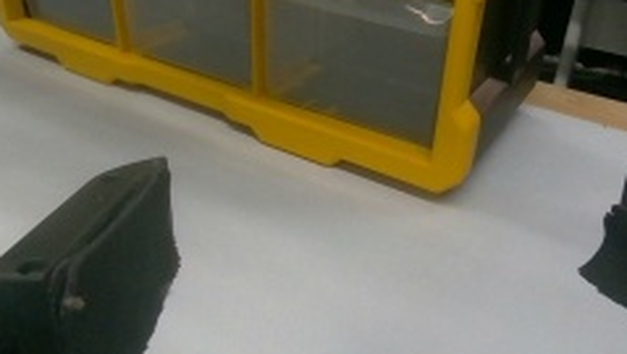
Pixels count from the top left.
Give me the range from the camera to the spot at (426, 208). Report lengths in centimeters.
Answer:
29.9 cm
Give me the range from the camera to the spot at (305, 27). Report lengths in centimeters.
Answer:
31.2 cm
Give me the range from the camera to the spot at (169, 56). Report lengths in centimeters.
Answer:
38.7 cm
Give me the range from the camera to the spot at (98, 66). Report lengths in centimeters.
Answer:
41.1 cm
